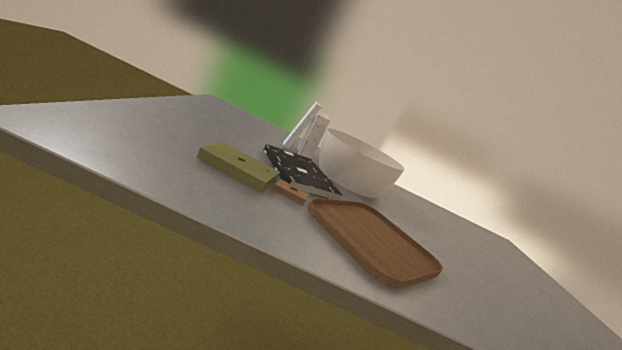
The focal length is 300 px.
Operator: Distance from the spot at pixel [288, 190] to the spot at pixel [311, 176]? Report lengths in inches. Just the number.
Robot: 5
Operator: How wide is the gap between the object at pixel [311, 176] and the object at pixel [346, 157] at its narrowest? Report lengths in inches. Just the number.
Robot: 1
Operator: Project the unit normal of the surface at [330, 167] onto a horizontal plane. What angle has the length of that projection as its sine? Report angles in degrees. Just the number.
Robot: 69
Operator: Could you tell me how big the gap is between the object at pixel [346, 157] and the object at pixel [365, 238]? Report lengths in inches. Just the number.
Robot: 3
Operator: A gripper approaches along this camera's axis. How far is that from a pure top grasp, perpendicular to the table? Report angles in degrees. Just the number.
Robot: 74
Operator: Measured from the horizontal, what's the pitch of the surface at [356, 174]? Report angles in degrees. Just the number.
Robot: 76
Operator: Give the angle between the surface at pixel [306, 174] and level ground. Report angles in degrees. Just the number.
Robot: 0
